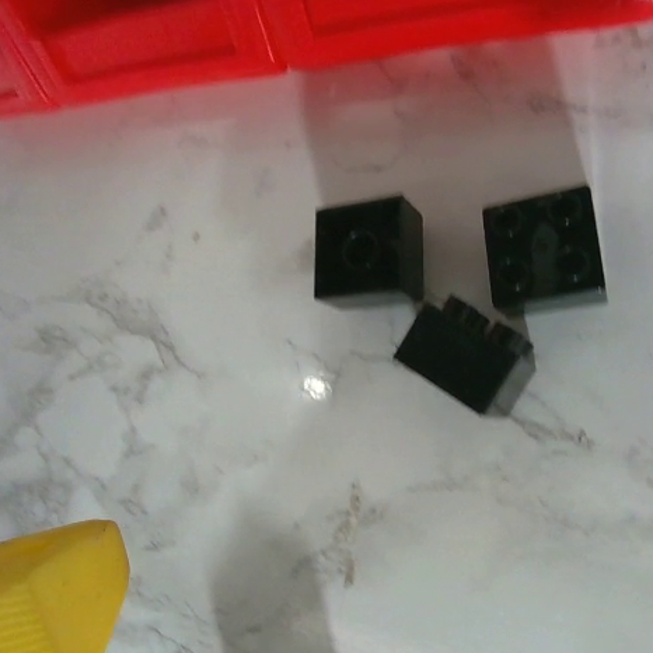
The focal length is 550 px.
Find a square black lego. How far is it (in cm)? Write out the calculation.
Location: (544, 255)
Opposite edges: (487, 259), (598, 243)
Span in the image = √((598 - 487)² + (259 - 243)²) = 112 px
Actual span ≈ 3.1 cm
Distance from the camera = focal length · actual span / span in the image = 550 · 3.1 / 112 = 15.2 cm
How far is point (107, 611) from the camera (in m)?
0.089
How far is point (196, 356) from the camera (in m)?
0.227
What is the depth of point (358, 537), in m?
0.188
